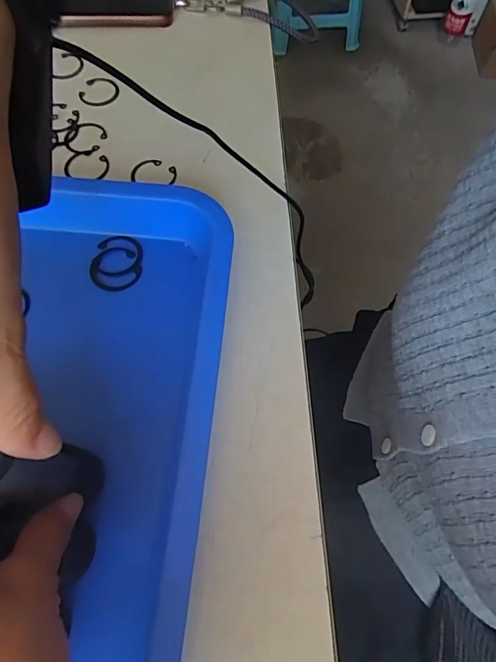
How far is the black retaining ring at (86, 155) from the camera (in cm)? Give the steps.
Edge pixels: (63, 165), (109, 165)
Physical span: about 3.8 cm
Span in the image = 109 - 63 = 46 px
Focal length: about 430 px
Distance from the camera = focal length * physical span / span in the image = 430 * 3.8 / 46 = 35.5 cm
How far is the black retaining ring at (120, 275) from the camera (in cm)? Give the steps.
Edge pixels: (89, 269), (142, 269)
Physical span: about 3.8 cm
Span in the image = 142 - 89 = 53 px
Distance from the camera = focal length * physical span / span in the image = 430 * 3.8 / 53 = 30.8 cm
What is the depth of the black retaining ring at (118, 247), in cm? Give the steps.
Edge pixels: (92, 259), (142, 259)
Physical span: about 3.6 cm
Span in the image = 142 - 92 = 50 px
Distance from the camera = focal length * physical span / span in the image = 430 * 3.6 / 50 = 31.0 cm
